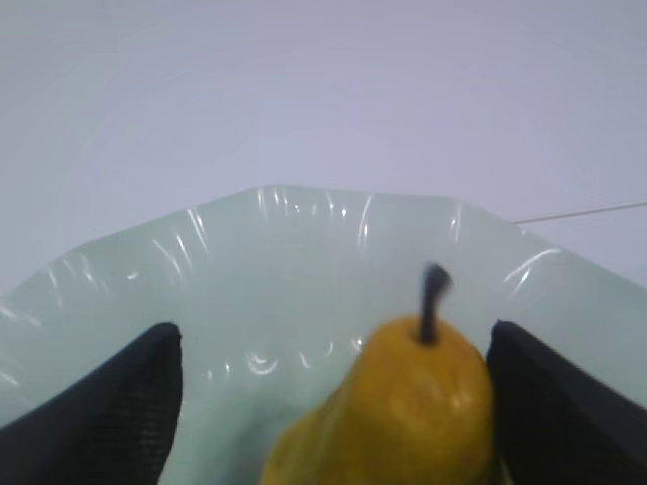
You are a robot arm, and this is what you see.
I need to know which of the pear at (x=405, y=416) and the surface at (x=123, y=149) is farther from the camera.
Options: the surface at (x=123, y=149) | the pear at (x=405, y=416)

the surface at (x=123, y=149)

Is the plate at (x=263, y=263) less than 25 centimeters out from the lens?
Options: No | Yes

Yes

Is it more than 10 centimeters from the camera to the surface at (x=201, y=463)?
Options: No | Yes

Yes

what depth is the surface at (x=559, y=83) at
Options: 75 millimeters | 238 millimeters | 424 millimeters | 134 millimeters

424 millimeters

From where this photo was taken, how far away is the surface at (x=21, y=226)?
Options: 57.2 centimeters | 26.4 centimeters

26.4 centimeters

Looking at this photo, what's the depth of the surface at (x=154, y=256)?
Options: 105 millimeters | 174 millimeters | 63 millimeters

174 millimeters

